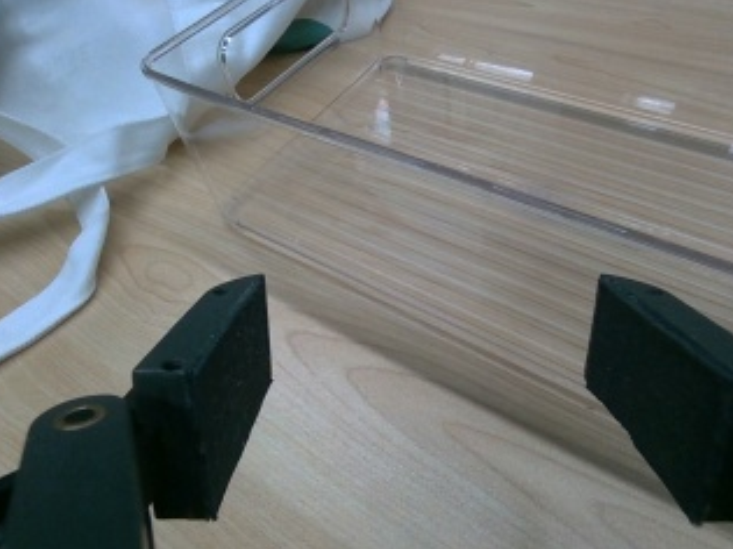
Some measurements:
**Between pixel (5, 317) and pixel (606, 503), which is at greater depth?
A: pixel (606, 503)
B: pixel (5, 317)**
B: pixel (5, 317)

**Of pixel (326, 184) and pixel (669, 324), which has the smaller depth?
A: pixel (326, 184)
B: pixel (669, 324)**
B: pixel (669, 324)

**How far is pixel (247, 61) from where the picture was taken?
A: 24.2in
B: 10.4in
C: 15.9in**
B: 10.4in

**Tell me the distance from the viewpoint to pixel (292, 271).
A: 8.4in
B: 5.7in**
A: 8.4in

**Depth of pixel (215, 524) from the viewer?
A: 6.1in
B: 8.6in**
A: 6.1in

